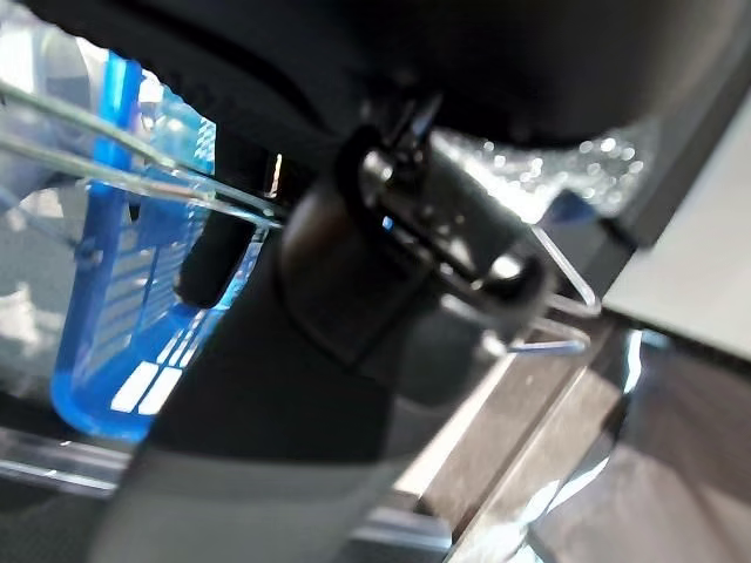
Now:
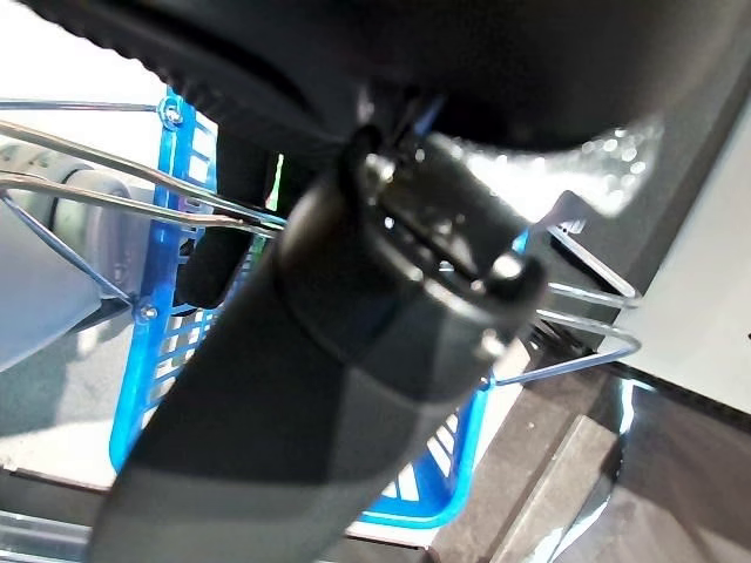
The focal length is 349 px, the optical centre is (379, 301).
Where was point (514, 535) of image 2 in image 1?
[505, 484]
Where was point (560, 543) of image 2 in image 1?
[556, 496]
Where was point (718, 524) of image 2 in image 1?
[725, 485]
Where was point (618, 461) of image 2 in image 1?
[622, 419]
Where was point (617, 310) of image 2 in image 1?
[628, 255]
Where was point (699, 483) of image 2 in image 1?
[708, 442]
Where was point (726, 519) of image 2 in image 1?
[735, 479]
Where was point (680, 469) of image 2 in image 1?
[687, 427]
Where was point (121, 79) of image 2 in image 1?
out of view
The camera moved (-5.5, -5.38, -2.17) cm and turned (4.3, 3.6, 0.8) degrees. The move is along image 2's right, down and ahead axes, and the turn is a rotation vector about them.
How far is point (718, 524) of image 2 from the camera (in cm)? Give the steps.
Same point in image 1: (725, 485)
Lens distortion: too large to triangulate
Estimated depth ~ 59.3 cm
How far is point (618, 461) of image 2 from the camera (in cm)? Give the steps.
Same point in image 1: (622, 419)
Lens distortion: small
Without the rotation = (622, 419) rotated by (-4.3, -3.6, -0.8) degrees = (599, 440)
Disparity in y = 440 - 461 = -21 px
Pixels from centre = 440 - 301 = 139 px
Depth = (focal length * move down - pixels from centre * move ahead) / disparity = (349 * (-5.38) - 139 * (-2.17)) / (-21) = (-1877.62 - (-301.63)) / (-21) = -1575.99 / (-21) = 75.0 cm
